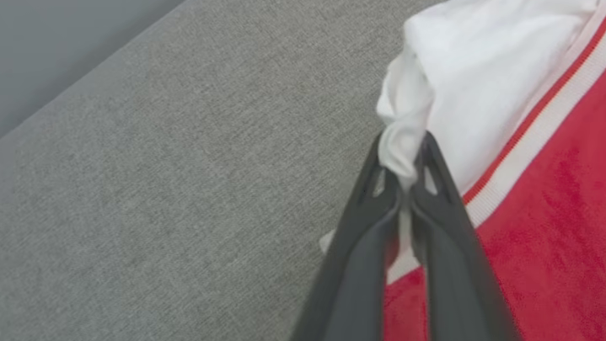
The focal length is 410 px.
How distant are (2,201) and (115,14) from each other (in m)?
0.27

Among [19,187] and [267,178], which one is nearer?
[267,178]

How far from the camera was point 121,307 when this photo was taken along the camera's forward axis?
0.574 feet

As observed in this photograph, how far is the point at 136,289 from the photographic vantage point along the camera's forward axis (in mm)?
174

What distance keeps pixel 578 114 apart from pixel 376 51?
8.1 centimetres

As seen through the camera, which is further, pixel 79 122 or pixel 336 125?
pixel 79 122

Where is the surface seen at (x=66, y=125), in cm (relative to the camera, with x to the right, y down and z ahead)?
(-9.9, -2.0, 19.6)

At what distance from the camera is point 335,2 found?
169mm

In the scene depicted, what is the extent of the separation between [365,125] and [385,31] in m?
0.04

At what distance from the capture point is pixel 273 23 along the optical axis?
0.573 feet

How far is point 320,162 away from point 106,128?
93mm

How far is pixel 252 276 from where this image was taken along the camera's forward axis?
0.531 feet

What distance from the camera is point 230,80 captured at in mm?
176

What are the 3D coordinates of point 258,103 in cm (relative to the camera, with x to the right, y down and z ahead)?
(-1.8, -2.7, 17.1)

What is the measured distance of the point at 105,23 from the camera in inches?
16.55

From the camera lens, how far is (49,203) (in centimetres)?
19.2

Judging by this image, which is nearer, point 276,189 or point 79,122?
point 276,189

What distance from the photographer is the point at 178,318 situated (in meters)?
0.17

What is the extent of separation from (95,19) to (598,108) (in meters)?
0.43

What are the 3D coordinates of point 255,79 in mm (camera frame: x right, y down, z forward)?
(-19, -37, 173)

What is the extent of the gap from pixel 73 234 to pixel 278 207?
84 millimetres
